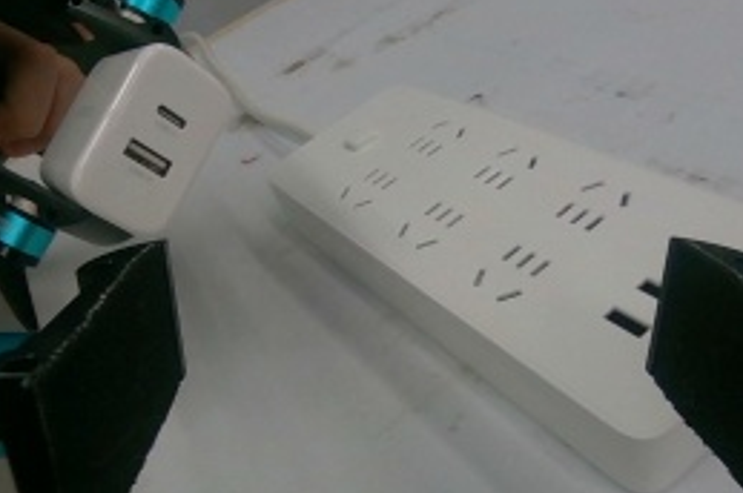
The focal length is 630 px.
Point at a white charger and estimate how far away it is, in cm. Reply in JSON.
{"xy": [150, 116], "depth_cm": 15.8}
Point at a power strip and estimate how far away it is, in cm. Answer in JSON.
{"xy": [503, 230], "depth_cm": 21.6}
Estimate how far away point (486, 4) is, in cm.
41.7
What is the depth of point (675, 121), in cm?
27.2
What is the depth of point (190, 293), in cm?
30.2
